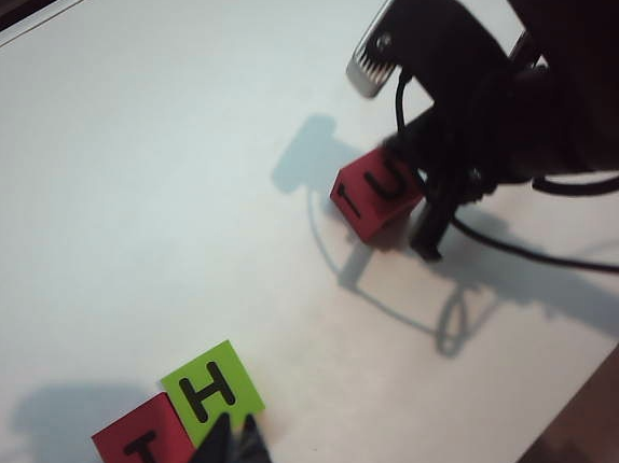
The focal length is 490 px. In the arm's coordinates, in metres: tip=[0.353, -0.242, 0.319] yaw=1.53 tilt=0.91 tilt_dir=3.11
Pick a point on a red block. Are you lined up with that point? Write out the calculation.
Red block: pixel (146, 447)
Spot straight below the gripper: (268, 444)
Offset right in the image ≈ -0.075 m
Offset up in the image ≈ -0.004 m
Image right, in the arm's axes = (cos(yaw), sin(yaw)) = (cos(1.53), sin(1.53)) = (0.041, 0.999)
Image up, in the arm's axes = (-sin(yaw), cos(yaw)) = (-0.999, 0.041)
Move = offset right × image right + offset up × image up = -0.075 × (0.041, 0.999) + (-0.004) × (-0.999, 0.041) = (0.001, -0.075) m
Target = tip + move = (0.353, -0.242) + (0.001, -0.075) = (0.354, -0.317) m
Length of the move = √(0.001² + (-0.075)²) = 0.075 m
Lined up (within 0.02 m)? 0.075 ≥ 0.02, so no
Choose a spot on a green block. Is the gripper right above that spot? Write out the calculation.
Green block: pixel (212, 384)
Spot straight below the gripper: (268, 444)
Offset right in the image ≈ -0.036 m
Offset up in the image ≈ 0.034 m
Image right, in the arm's axes = (cos(yaw), sin(yaw)) = (cos(1.53), sin(1.53)) = (0.041, 0.999)
Image up, in the arm's axes = (-sin(yaw), cos(yaw)) = (-0.999, 0.041)
Move = offset right × image right + offset up × image up = -0.036 × (0.041, 0.999) + 0.034 × (-0.999, 0.041) = (-0.035, -0.035) m
Target = tip + move = (0.353, -0.242) + (-0.035, -0.035) = (0.318, -0.277) m
Length of the move = √((-0.035)² + (-0.035)²) = 0.049 m
Lined up (within 0.02 m)? 0.049 ≥ 0.02, so no
